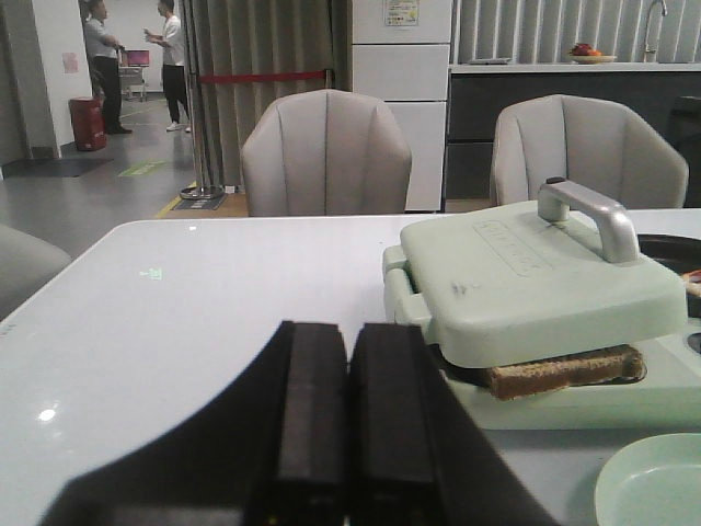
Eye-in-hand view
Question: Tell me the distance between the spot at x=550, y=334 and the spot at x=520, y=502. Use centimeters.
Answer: About 30.6 cm.

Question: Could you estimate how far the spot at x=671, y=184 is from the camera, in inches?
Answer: About 51.3 in.

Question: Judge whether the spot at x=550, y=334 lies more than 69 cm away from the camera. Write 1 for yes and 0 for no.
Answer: 0

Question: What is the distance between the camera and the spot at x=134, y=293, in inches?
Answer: About 25.8 in.

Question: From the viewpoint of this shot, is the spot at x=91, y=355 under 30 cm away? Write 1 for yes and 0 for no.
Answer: 0

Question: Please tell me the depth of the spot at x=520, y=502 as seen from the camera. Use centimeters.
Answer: About 6.7 cm.

